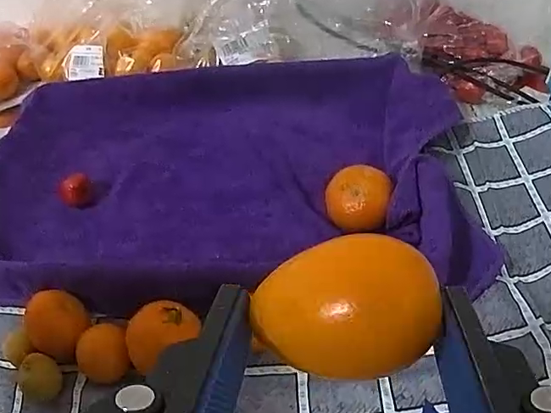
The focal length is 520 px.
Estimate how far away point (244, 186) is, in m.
0.361
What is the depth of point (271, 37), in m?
0.420
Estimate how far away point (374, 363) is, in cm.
9.7
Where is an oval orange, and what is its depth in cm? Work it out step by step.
Location: (346, 304)
Endpoints: (257, 341), (438, 281)
Size in the image = sqrt((438 - 257)^2 + (341 - 281)^2) = 191 px
Actual size: about 3.9 cm
Distance = focal length * actual size / size in the image = 520 * 3.9 / 191 = 10.6 cm
